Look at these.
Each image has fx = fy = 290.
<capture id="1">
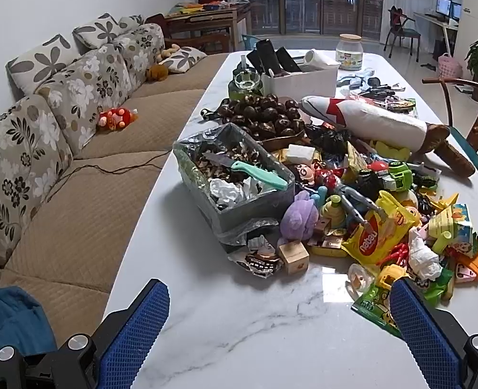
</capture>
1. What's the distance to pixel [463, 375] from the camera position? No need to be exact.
53 mm
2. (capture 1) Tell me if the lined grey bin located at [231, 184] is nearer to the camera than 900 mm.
Yes
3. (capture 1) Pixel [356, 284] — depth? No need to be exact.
401 mm
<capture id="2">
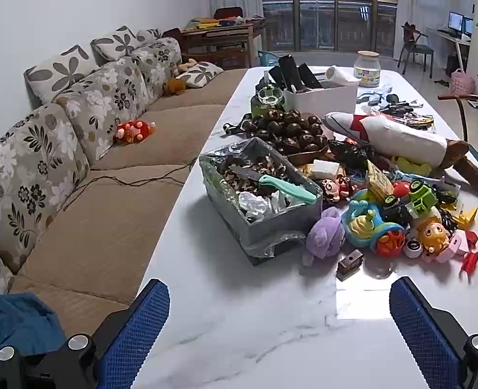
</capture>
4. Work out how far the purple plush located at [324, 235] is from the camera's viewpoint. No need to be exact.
416 mm
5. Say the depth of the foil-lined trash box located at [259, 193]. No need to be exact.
492 mm
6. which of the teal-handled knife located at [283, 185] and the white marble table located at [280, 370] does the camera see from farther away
The teal-handled knife
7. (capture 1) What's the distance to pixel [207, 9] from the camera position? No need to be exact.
2945 mm
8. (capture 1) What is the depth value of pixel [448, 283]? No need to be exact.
344 mm
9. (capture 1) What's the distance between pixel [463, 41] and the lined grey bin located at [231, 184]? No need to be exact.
4062 mm
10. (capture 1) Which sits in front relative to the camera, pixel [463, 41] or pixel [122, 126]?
Pixel [122, 126]
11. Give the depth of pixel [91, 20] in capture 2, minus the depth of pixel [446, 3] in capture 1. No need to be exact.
-1275 mm
